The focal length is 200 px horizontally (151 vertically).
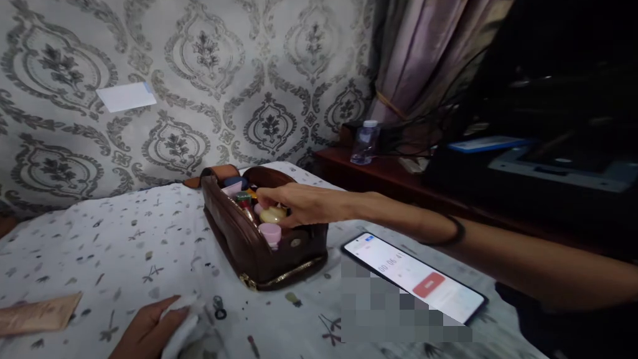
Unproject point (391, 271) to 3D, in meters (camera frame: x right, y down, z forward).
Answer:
(0.101, 0.193, 0.423)

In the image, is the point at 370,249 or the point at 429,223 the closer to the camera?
the point at 429,223

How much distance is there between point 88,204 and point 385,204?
30.33 inches

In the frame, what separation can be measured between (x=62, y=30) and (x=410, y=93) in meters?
1.084

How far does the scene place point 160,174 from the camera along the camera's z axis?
530 millimetres

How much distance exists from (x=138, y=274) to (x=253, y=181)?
353 mm

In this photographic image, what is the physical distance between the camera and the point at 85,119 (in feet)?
0.992

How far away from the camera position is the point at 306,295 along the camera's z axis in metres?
0.353

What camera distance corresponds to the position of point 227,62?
0.467 m

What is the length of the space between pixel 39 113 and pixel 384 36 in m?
1.058

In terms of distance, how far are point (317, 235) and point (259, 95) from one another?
554 mm

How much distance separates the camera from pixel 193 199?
510 mm

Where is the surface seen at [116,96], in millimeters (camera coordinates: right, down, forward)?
(-483, -278, 322)

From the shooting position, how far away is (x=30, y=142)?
24.4cm

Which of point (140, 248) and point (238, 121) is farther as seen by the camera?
point (238, 121)

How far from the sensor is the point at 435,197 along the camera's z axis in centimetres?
62.2

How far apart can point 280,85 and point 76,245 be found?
83.2cm

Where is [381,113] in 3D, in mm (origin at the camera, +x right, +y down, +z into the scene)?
(240, -371, 985)

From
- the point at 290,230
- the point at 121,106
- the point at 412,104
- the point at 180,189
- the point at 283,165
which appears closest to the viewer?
the point at 290,230

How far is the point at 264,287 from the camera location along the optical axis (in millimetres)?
326

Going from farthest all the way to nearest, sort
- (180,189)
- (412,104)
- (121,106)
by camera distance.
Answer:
(412,104), (180,189), (121,106)

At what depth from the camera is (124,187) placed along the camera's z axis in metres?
0.473

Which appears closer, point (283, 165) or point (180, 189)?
point (180, 189)
